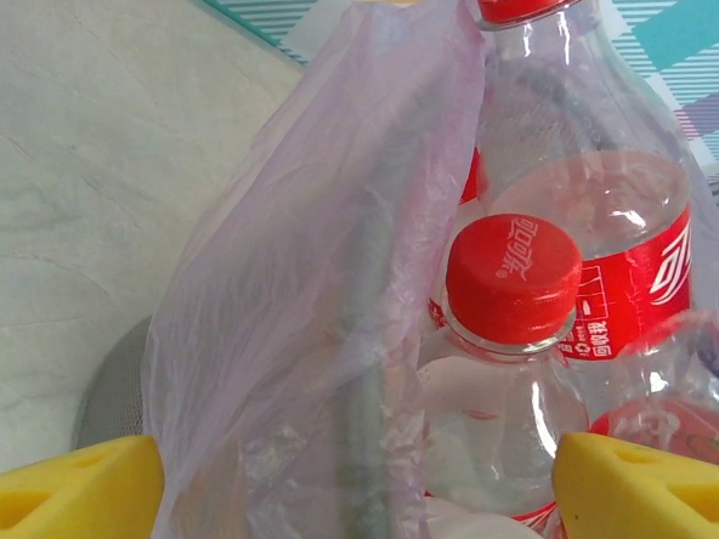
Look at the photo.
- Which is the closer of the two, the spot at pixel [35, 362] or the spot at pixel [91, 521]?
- The spot at pixel [91, 521].
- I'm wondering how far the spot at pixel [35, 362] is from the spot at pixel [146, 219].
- 12.2 centimetres.
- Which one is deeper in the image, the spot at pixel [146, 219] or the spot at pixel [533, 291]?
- The spot at pixel [146, 219].
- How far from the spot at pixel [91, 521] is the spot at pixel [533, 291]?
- 9.7 centimetres.
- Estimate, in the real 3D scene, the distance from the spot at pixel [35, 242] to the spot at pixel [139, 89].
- 15.0 centimetres.
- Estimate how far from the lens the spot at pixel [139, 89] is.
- 37.3 centimetres.
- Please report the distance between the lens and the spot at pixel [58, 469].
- 7.4 centimetres.
